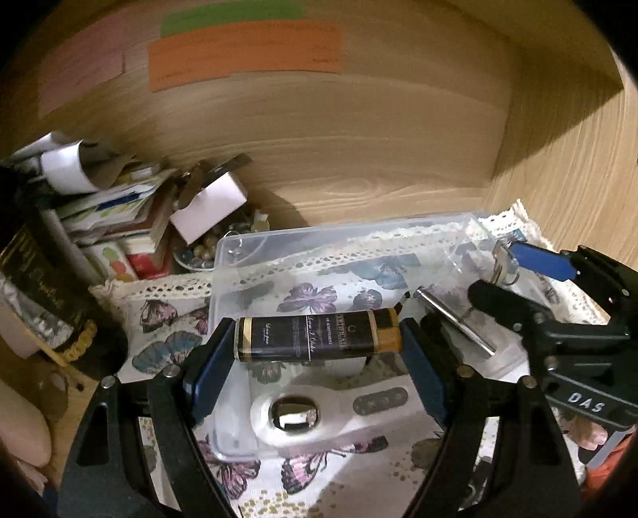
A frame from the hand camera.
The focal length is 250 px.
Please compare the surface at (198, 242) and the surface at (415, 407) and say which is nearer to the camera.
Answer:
surface at (415, 407)
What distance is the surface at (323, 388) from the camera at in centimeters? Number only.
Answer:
14
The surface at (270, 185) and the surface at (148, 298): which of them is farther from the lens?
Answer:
surface at (270, 185)
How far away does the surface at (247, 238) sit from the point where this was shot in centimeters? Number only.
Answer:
19
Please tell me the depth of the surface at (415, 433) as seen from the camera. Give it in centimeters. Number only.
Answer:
14
